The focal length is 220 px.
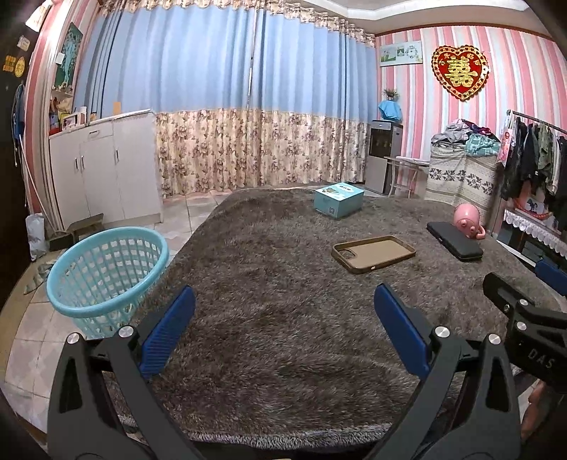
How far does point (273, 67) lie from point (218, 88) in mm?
683

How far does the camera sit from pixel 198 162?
2159mm

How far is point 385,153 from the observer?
8.616 feet

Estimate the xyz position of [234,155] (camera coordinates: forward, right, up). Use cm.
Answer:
(225.6, -52.9, 76.5)

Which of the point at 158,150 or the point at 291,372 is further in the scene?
the point at 158,150

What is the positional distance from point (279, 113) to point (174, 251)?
1914 mm

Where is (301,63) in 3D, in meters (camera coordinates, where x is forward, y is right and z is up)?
(2.127, 0.220, 1.971)

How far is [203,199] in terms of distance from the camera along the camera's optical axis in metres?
2.233

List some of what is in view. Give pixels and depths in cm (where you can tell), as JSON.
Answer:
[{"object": "furry grey-brown table cover", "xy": [284, 336], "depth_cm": 19.4}, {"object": "light blue box", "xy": [338, 200], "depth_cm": 44.8}, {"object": "pink round toy", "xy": [468, 221], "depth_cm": 37.8}, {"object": "brown phone case", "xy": [374, 253], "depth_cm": 34.1}, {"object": "light blue mesh basket", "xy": [106, 280]}, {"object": "white cabinet", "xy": [106, 170], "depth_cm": 124.3}]

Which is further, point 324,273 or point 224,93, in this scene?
point 224,93

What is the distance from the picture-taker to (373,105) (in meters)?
2.709

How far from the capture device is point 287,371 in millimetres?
157

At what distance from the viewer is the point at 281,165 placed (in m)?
2.604

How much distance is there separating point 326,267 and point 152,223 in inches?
67.85

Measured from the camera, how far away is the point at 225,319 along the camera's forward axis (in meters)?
0.204

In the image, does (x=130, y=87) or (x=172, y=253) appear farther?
(x=130, y=87)

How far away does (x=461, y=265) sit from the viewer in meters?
0.296

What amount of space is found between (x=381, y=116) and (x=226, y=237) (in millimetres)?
3163
